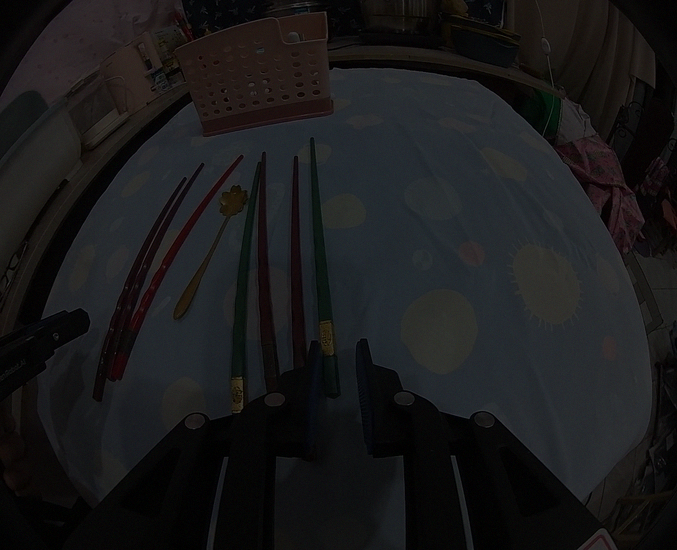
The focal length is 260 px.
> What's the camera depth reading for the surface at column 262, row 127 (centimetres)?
27.3 cm.
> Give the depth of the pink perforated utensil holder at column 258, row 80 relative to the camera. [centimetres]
22.8 cm.
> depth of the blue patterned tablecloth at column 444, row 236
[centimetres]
16.4 cm.
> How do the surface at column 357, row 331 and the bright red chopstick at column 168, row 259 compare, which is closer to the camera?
The surface at column 357, row 331.
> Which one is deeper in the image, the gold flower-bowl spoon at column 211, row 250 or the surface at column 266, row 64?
The surface at column 266, row 64.
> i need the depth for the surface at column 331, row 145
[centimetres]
23.1 cm.
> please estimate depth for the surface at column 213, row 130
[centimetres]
28.2 cm.
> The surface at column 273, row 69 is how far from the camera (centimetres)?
21.8 cm.
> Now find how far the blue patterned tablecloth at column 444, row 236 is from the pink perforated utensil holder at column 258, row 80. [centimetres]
27.4 cm.
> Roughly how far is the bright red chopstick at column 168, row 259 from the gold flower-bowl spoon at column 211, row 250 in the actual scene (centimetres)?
4.0 cm.
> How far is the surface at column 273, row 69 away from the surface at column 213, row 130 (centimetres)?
12.2 cm.
